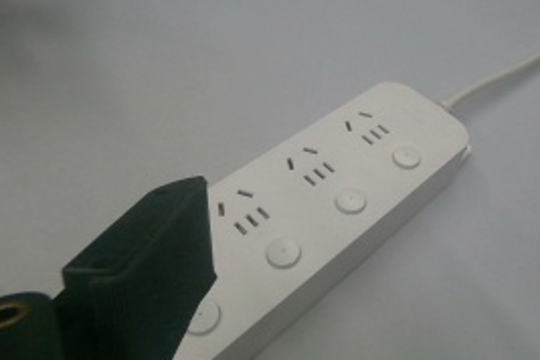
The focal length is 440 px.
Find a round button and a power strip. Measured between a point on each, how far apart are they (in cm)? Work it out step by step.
Round button: pixel (284, 249), depth ≈ 19.3 cm
Power strip: pixel (306, 209), depth ≈ 20.9 cm
Difference across the image ≈ 1.9 cm
Depth difference = 20.9 − 19.3 = 1.6 cm
Straight-line distance = √(difference across the image² + depth difference²) = √(1.9² + 1.6²) = 2.5 cm
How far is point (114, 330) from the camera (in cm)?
6.2
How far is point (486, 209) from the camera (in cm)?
25.6
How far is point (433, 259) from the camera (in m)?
0.232
